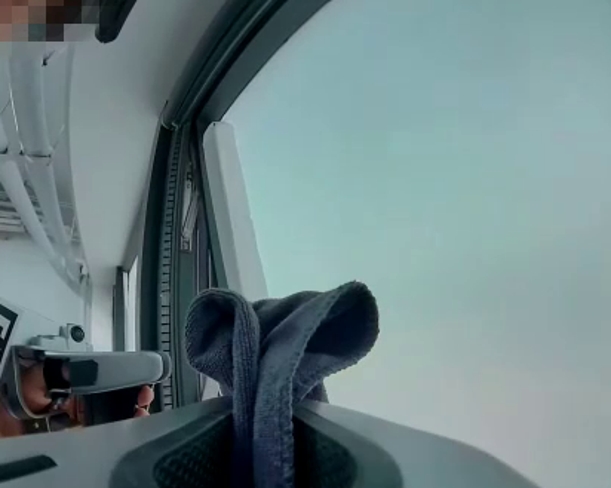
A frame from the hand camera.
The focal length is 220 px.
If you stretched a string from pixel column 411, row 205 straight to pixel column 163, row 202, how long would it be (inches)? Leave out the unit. 16.0
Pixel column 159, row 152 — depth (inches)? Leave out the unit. 16.6
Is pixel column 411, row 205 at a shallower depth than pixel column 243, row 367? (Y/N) N
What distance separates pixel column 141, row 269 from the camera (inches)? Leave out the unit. 12.9
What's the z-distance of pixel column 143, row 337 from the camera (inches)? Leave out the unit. 11.5
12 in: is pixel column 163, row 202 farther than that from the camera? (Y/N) Y
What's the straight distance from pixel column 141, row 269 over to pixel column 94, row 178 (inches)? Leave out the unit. 25.5
